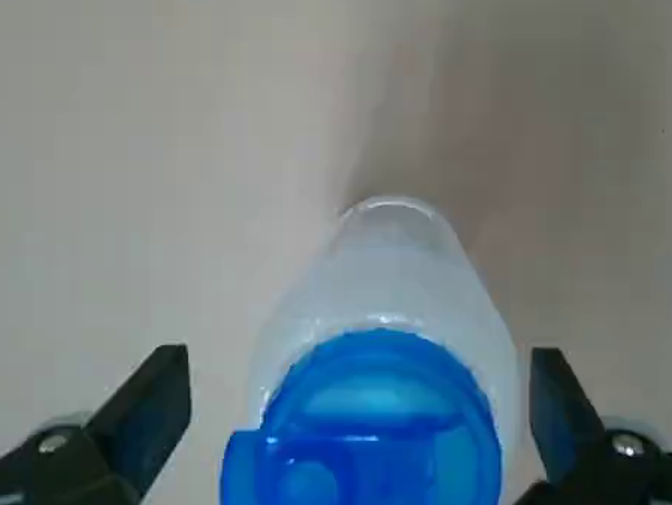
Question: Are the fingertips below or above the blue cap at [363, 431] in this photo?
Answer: In the photo, the fingertips are above the blue cap at [363, 431].

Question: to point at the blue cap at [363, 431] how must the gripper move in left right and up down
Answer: Centering the claw on the blue cap at [363, 431] means moving it 0.1 in to the right and 0.3 in down.

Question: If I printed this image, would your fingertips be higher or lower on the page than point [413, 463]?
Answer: In the image, the fingertips appear higher than point [413, 463].

